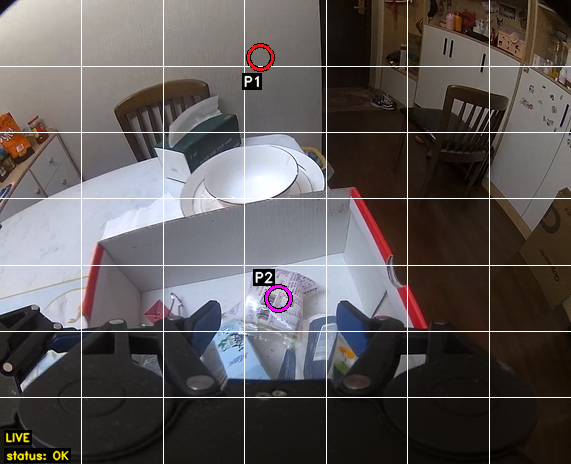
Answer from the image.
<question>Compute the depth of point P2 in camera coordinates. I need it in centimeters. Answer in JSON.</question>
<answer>{"result_cm": 24.4}</answer>
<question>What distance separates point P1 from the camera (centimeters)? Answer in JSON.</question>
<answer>{"result_cm": 91.6}</answer>
